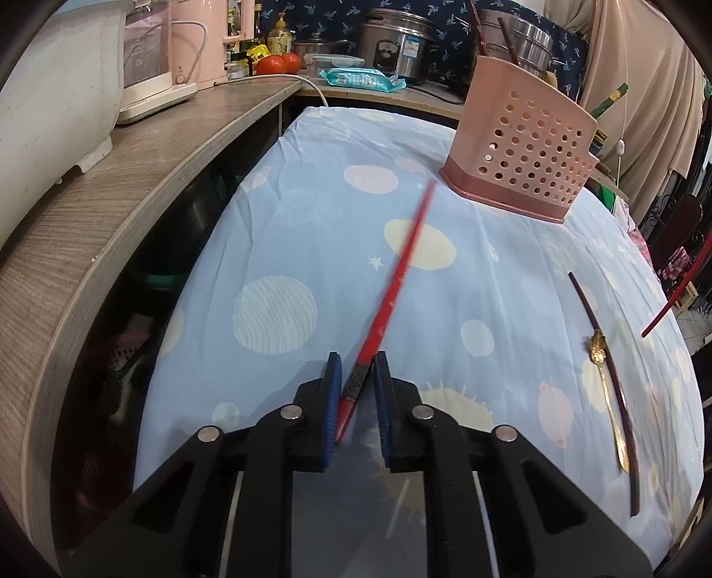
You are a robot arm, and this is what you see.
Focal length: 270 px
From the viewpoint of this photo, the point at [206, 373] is 109 millimeters away.
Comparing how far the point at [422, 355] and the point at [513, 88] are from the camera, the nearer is the point at [422, 355].
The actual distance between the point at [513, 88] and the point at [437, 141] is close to 190 millimeters.
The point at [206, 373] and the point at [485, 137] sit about 272 millimeters from each other.
